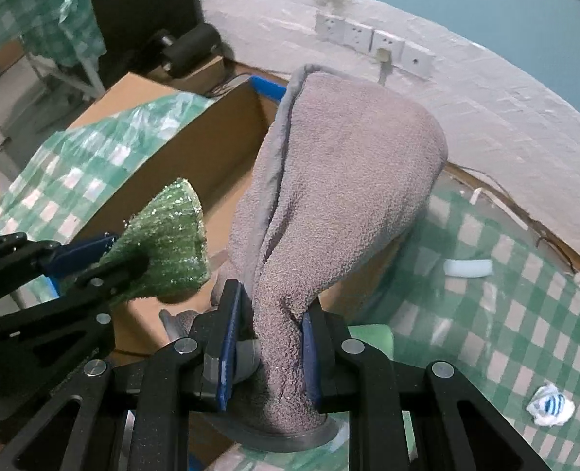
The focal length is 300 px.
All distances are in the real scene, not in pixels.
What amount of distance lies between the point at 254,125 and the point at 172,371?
1.085 feet

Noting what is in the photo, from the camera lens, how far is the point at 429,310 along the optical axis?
0.977 feet

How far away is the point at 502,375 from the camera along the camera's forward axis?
27.2cm

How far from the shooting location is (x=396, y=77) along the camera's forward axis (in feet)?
2.28

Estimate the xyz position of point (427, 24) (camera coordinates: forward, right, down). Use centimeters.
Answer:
(51.5, 33.2, -47.9)

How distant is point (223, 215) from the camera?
1.151 ft

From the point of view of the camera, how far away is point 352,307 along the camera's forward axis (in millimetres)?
293

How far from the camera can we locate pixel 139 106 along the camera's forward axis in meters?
0.42

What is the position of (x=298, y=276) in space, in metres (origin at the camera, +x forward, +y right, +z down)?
(0.102, 0.003, 0.014)

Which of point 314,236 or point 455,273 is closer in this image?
point 314,236

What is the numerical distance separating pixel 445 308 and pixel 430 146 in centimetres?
24.3

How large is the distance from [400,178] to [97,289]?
0.15 metres

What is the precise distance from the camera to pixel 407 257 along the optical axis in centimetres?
31.3

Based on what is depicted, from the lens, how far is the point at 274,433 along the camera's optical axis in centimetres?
9.3

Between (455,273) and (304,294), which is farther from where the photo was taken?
(455,273)

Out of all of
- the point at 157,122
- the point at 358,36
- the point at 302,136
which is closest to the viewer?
the point at 302,136

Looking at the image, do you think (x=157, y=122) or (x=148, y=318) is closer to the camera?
(x=148, y=318)

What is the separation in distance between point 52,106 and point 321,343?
1562 millimetres

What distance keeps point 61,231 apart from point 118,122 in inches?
7.88

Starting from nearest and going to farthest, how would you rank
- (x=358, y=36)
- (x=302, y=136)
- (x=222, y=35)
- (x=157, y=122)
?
(x=302, y=136) < (x=157, y=122) < (x=358, y=36) < (x=222, y=35)

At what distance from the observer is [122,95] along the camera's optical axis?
44.4 cm

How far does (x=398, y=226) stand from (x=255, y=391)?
0.08 metres

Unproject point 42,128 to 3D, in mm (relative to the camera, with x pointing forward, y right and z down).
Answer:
(930, -1092, -457)
